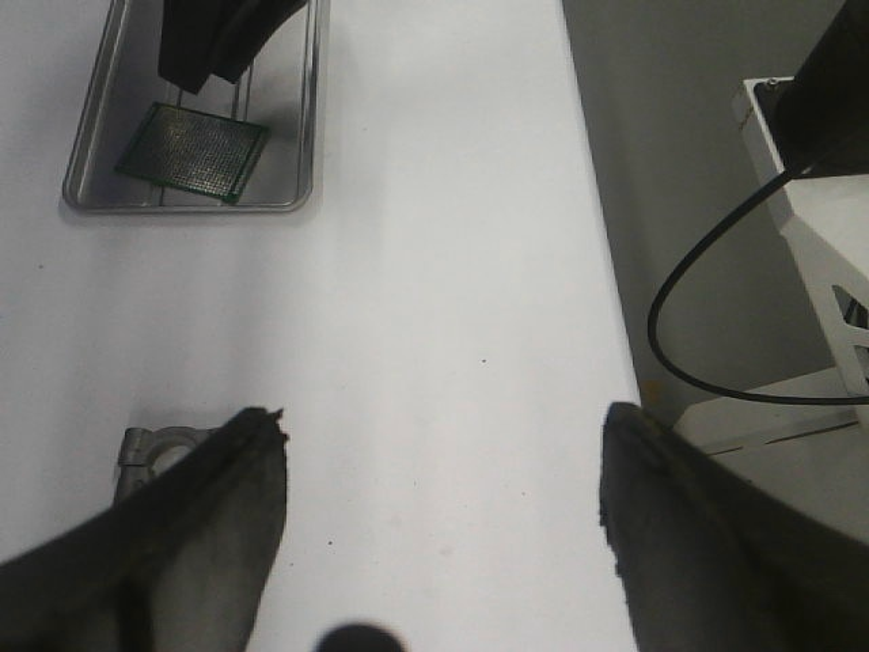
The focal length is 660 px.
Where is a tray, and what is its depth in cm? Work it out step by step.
Location: (276, 94)
Opposite edges: (84, 106), (315, 106)
Apparent span = 315 - 84 = 231 px
Physical span ≈ 14.3 cm
Distance = focal length × physical span / apparent span = 660 × 14.3 / 231 = 40.9 cm
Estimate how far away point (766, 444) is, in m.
0.710
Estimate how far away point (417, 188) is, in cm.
41.4
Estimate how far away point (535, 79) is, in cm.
45.8
